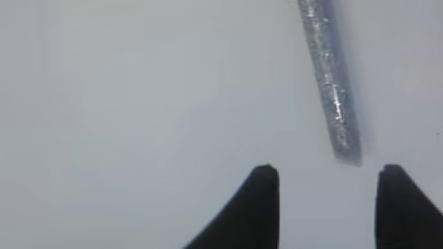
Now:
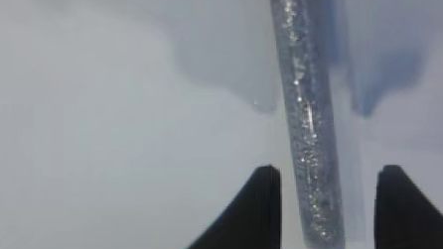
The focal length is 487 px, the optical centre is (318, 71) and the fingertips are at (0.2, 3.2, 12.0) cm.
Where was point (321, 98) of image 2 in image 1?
[334, 49]
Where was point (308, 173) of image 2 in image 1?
[332, 97]
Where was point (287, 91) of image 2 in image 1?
[311, 46]
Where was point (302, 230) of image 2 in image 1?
[330, 141]
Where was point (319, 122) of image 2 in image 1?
[336, 62]
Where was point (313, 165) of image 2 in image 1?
[335, 90]
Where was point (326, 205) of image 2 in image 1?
[345, 122]
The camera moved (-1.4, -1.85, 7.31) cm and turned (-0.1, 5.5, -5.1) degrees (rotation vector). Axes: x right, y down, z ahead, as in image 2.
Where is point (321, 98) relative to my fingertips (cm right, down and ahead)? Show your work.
In image 1: (334, 49)
Lens distortion: small
With the camera's turn undone = (334, 49) rotated by (0.1, -5.5, 5.1) degrees = (289, 48)
Parallax in y = 48 − 98 = -50 px
Pixels from centre = 48 − 71 = -23 px
Depth = (focal length × move down − pixels from centre × move ahead) / parallax = (487 × (-1.85) − (-23) × 7.31) / (-50) = (-900.95 − (-168.13)) / (-50) = -732.82 / (-50) = 14.7 cm
Right of the camera = (x − centre x) × depth / focal length = (321 − 318) × 14.7 / 487 = 0.1 cm
Down from the camera = (y − centre y) × depth / focal length = (98 − 71) × 14.7 / 487 = 0.8 cm
From the fingertips = (right, down, depth) − fingertips = (0.1, 0.8, 14.7) − (0.2, 3.2, 12.0) = (-0.1, -2.4, 2.7) cm
Between the fingers? no
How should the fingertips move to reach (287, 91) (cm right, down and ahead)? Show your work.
In image 1: (311, 46)
Lens distortion: small
With the camera's turn undone = (311, 46) rotated by (0.1, -5.5, 5.1) degrees = (266, 42)
Parallax in y = 42 − 91 = -49 px
Pixels from centre = 42 − 71 = -29 px
Depth = (focal length × move down − pixels from centre × move ahead) / parallax = (487 × (-1.85) − (-29) × 7.31) / (-49) = (-900.95 − (-211.99)) / (-49) = -688.96 / (-49) = 14.1 cm
Right of the camera = (x − centre x) × depth / focal length = (287 − 318) × 14.1 / 487 = -0.9 cm
Down from the camera = (y − centre y) × depth / focal length = (91 − 71) × 14.1 / 487 = 0.6 cm
From the fingertips = (right, down, depth) − fingertips = (-0.9, 0.6, 14.1) − (0.2, 3.2, 12.0) = (-1.1, -2.6, 2.1) cm
Between the fingers? no
